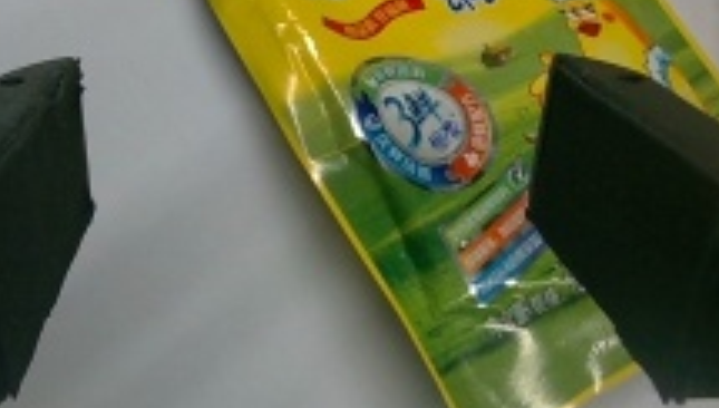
farthest of the surface at column 596, row 188 and the surface at column 339, row 8 = The surface at column 339, row 8.
dist the surface at column 596, row 188 to the pouch at column 429, row 75 = 111 millimetres.
the pouch at column 429, row 75 distance to camera = 202 millimetres.
viewer distance to the surface at column 570, row 18 = 226 millimetres.
distance camera to the surface at column 212, row 359 = 169 millimetres.
depth order the surface at column 409, row 88 vs the surface at column 15, row 125 - farther = The surface at column 409, row 88.
the surface at column 617, row 346 distance from lens = 187 millimetres.
